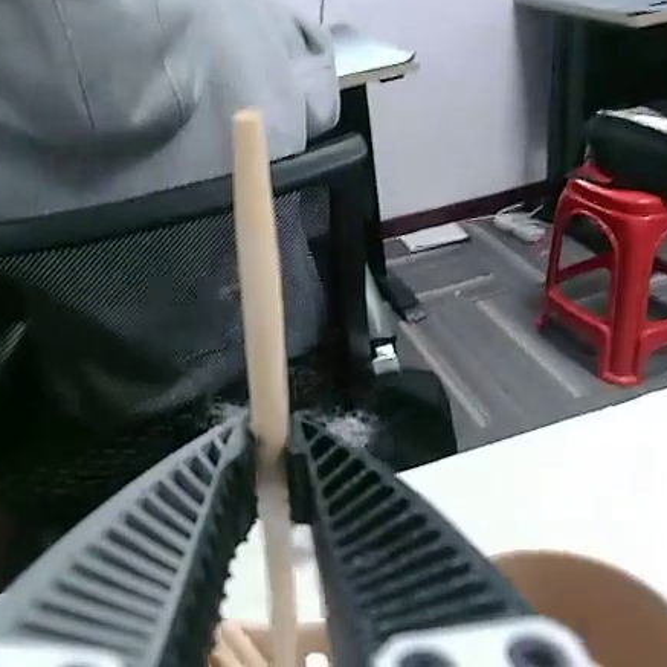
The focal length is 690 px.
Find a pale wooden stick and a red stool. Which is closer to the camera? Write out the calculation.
Pale wooden stick: pixel (258, 312), depth ≈ 12.5 cm
Red stool: pixel (635, 220), depth ≈ 141.8 cm
Compare the depths: 12.5 < 141.8
Closer to the camera: pale wooden stick
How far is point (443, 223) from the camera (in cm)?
233.3
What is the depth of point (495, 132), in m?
2.239
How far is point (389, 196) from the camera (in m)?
2.268
